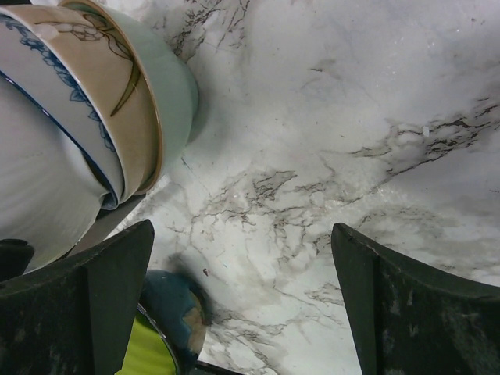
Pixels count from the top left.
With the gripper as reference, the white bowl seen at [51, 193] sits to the left.
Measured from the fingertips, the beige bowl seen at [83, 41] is 11.3 centimetres away.
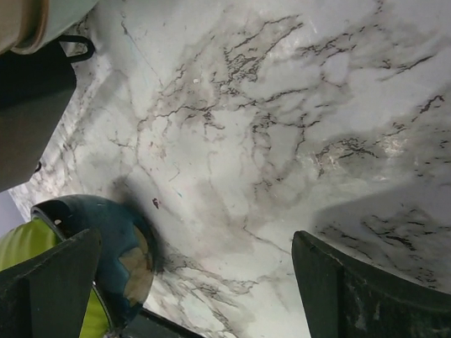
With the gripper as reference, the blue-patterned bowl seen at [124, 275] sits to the left.
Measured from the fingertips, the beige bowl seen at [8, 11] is 10.6 centimetres away.
